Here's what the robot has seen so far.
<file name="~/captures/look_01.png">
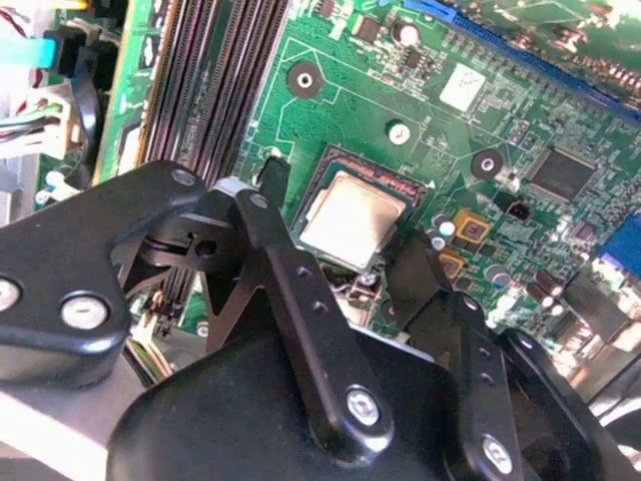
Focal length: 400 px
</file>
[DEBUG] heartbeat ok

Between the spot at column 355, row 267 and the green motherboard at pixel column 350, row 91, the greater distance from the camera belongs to the spot at column 355, row 267.
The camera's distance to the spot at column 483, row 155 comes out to 5.9 inches.
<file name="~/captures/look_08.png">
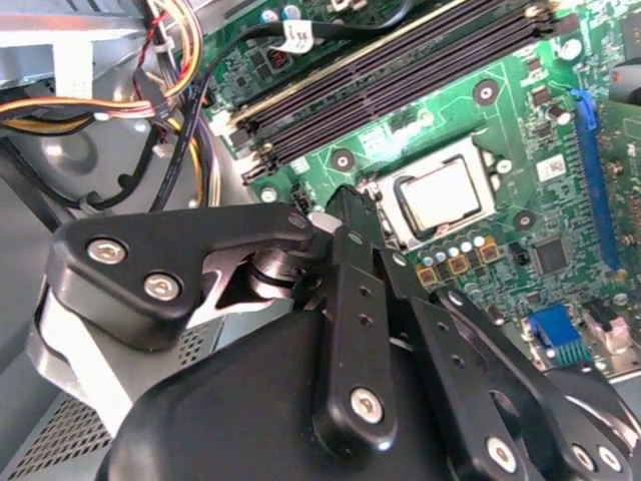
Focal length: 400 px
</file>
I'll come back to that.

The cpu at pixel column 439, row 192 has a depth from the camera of 8.1 inches.
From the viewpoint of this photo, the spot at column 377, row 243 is 5.3 inches away.
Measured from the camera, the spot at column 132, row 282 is 2.8 inches away.
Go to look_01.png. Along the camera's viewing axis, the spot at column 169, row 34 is 4.7 inches out.
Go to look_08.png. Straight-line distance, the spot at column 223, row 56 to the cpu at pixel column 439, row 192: 4.8 inches.
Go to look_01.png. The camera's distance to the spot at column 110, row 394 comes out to 2.4 inches.
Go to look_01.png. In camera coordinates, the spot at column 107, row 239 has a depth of 2.9 inches.
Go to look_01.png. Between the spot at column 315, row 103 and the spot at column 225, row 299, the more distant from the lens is the spot at column 315, row 103.
